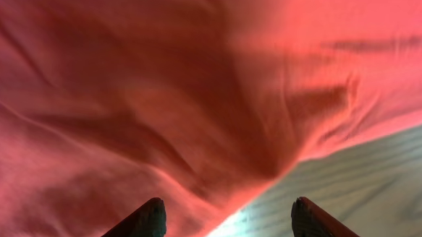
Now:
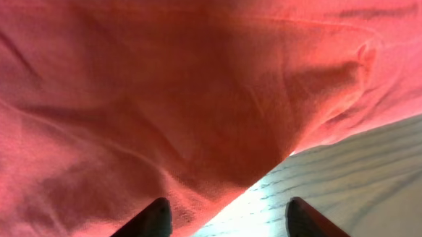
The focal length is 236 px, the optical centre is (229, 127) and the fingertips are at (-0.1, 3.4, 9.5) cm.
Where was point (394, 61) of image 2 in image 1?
[375, 86]
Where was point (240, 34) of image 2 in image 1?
[249, 57]
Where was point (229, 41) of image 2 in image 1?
[238, 62]
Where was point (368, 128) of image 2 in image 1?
[352, 143]
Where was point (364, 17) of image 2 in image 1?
[353, 50]
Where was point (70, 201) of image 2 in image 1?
[76, 211]
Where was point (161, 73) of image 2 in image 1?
[172, 88]
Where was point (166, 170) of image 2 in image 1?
[175, 181]
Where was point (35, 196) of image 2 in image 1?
[36, 206]
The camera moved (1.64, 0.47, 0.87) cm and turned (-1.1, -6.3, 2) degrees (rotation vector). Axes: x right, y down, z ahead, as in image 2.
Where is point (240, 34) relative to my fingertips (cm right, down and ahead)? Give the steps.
Match in image 1: (249, 57)
Lens distortion: small
Corrected for the turn = (249, 57) rotated by (1.1, 6.3, -2) degrees = (273, 50)
Parallax in x = 273 - 240 = 33 px
Pixels from centre = 273 - 229 = 44 px
Depth = (focal length · move right - pixels from centre · move ahead) / parallax = (236 · 1.64 - 44 · 0.87) / 33 = (387.04 - 38.28) / 33 = 348.76 / 33 = 10.6 cm
Right of the camera = (x - centre x) · depth / focal length = (240 - 229) · 10.6 / 236 = 0.5 cm
Down from the camera = (y - centre y) · depth / focal length = (34 - 127) · 10.6 / 236 = -4.2 cm
Offset = (right, down, depth) - fingertips = (0.5, -4.2, 10.6) - (-0.1, 3.4, 9.5) = (0.6, -7.6, 1.1) cm
Is that point where the fingertips would close? no
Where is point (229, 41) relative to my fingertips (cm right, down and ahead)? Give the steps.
Match in image 1: (238, 62)
Lens distortion: small
Corrected for the turn = (238, 62) rotated by (1.1, 6.3, -2) degrees = (262, 56)
Parallax in x = 262 - 229 = 33 px
Pixels from centre = 262 - 229 = 33 px
Depth = (focal length · move right - pixels from centre · move ahead) / parallax = (236 · 1.64 - 33 · 0.87) / 33 = (387.04 - 28.71) / 33 = 358.33 / 33 = 10.9 cm
Right of the camera = (x - centre x) · depth / focal length = (229 - 229) · 10.9 / 236 = 0.0 cm
Down from the camera = (y - centre y) · depth / focal length = (41 - 127) · 10.9 / 236 = -4.0 cm
Offset = (right, down, depth) - fingertips = (0.0, -4.0, 10.9) - (-0.1, 3.4, 9.5) = (0.1, -7.4, 1.4) cm
Is that point where the fingertips would close? no
